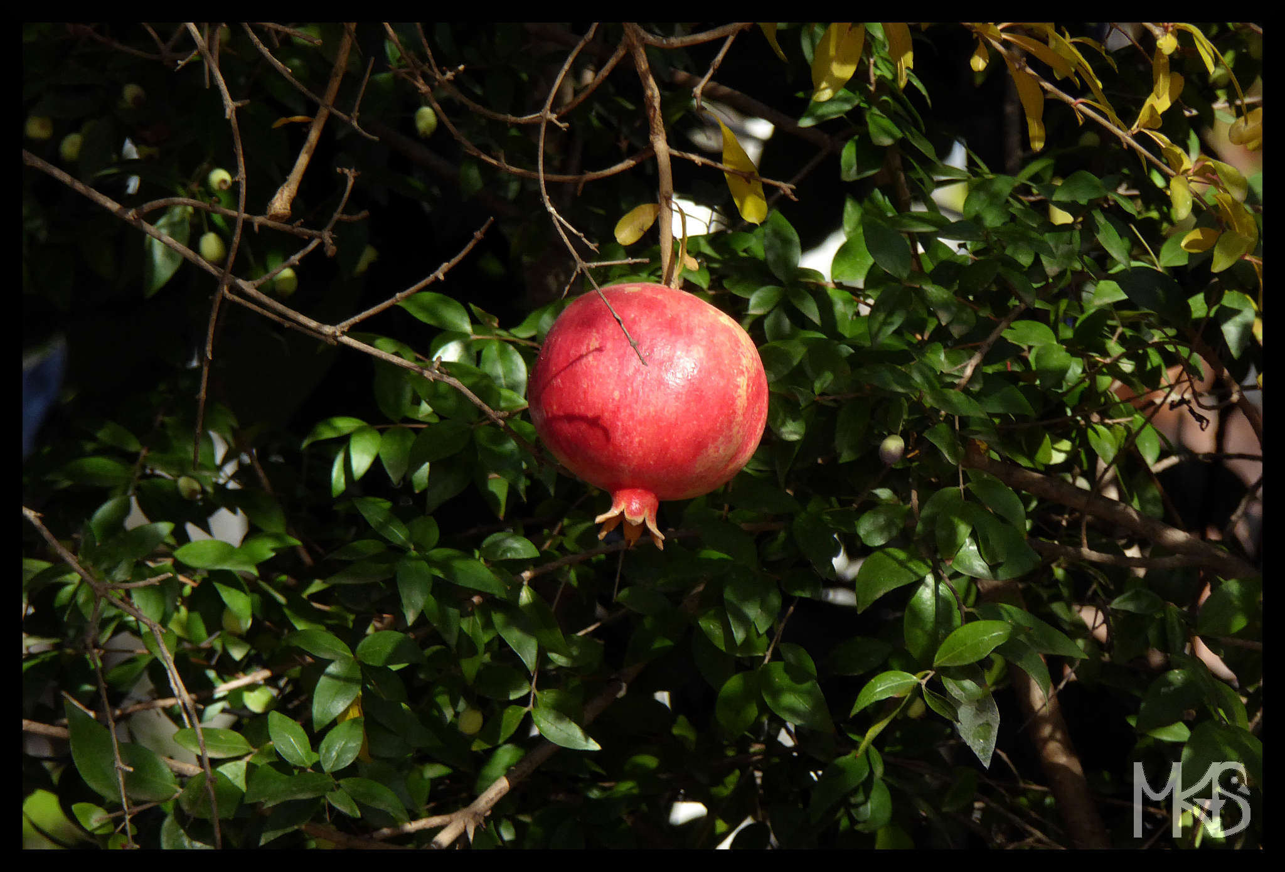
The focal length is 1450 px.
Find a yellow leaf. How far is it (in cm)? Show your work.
Pixel: (741, 184)
Opposite edges: (719, 120), (758, 223)
Size in pixels = sqrt((758 - 719)**2 + (223 - 120)**2) = 110 px
True size ~ 4.4 cm
Depth = focal length * true size / size in pixels = 1450 * 4.4 / 110 = 58.0 cm
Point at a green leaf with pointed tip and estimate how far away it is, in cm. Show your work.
Pixel: (794, 696)
Opposite edges: (761, 667), (833, 729)
Size in pixels = sqrt((833 - 761)**2 + (729 - 667)**2) = 95 px
True size ~ 4.3 cm
Depth = focal length * true size / size in pixels = 1450 * 4.3 / 95 = 65.6 cm
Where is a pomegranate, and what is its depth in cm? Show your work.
Pixel: (648, 401)
Opposite edges: (589, 293), (702, 494)
Size in pixels = sqrt((702 - 589)**2 + (494 - 293)**2) = 231 px
True size ~ 8.0 cm
Depth = focal length * true size / size in pixels = 1450 * 8.0 / 231 = 50.2 cm
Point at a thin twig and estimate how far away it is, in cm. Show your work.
Pixel: (655, 147)
Opposite edges: (637, 26), (674, 285)
Size in pixels = sqrt((674 - 637)**2 + (285 - 26)**2) = 262 px
True size ~ 9.6 cm
Depth = focal length * true size / size in pixels = 1450 * 9.6 / 262 = 53.1 cm
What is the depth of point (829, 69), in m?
0.587
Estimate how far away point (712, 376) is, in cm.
50.2
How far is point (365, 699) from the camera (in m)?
0.675
